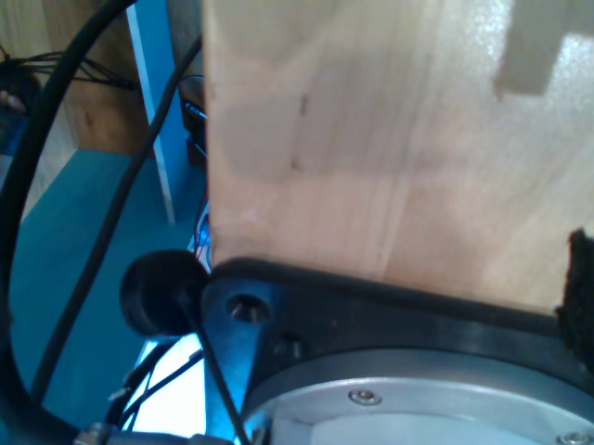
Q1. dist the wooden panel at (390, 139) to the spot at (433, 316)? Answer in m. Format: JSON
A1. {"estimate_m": 0.048}

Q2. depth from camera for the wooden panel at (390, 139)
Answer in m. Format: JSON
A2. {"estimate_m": 0.108}

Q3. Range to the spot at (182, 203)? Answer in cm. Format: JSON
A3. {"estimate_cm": 130.5}

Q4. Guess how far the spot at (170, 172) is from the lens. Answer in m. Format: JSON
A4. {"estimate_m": 1.221}

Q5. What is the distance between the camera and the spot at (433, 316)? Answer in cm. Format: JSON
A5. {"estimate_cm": 13.3}

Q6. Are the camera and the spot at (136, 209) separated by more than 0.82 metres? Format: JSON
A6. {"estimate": true}

